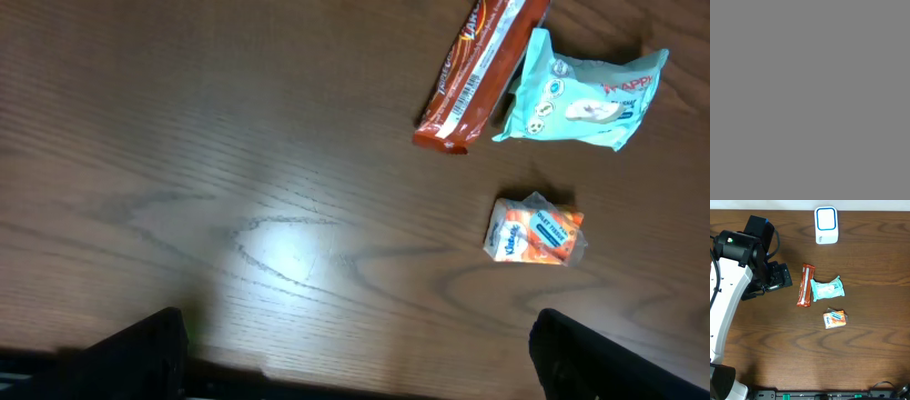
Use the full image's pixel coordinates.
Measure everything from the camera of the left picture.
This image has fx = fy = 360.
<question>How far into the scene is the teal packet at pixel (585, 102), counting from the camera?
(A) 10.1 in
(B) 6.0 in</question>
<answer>(A)</answer>
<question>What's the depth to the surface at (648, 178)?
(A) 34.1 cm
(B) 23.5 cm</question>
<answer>(A)</answer>
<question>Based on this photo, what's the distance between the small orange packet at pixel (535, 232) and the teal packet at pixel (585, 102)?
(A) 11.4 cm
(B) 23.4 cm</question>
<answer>(A)</answer>
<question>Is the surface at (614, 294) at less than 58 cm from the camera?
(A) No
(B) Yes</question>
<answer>(B)</answer>
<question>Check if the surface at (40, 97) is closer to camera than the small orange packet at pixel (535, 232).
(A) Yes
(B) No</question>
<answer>(A)</answer>
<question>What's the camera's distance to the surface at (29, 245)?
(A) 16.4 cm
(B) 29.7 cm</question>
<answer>(B)</answer>
